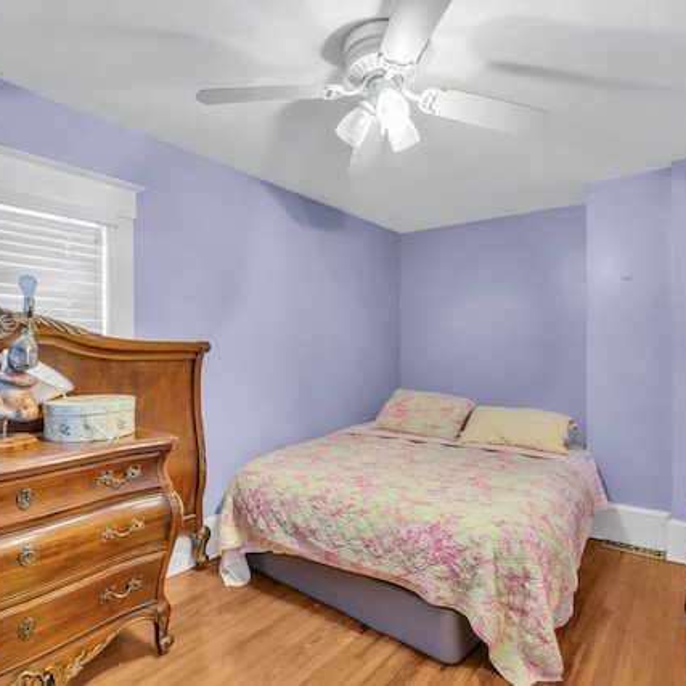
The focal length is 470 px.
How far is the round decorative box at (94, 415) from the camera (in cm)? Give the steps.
Endpoints: (43, 420), (135, 417)
Physical size: about 32.5 cm
Apparent size = sqrt((135 - 43)^2 + (420 - 417)^2) = 92 px
Distance = focal length * physical size / apparent size = 470 * 32.5 / 92 = 166.0 cm
